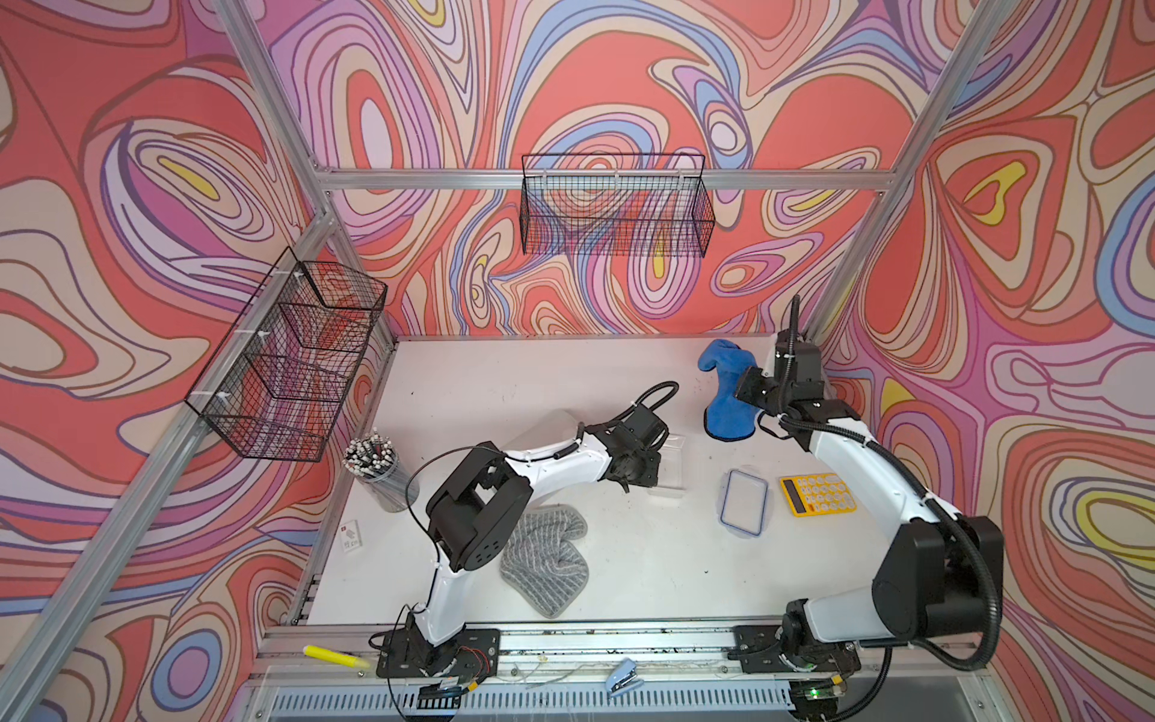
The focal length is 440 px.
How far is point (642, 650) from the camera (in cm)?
76.2
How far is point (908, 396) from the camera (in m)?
0.890
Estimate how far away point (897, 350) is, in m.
0.919
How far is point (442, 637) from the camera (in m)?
0.622
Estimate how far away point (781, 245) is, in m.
1.052
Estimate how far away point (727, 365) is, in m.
0.874
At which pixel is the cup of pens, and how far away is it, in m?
(378, 459), 0.785 m
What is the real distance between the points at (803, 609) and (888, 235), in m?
0.798
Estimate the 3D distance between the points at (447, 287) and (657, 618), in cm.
89.1
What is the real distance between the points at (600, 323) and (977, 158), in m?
0.816
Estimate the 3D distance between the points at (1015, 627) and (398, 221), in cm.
134.9
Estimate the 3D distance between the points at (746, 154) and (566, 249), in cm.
43.6
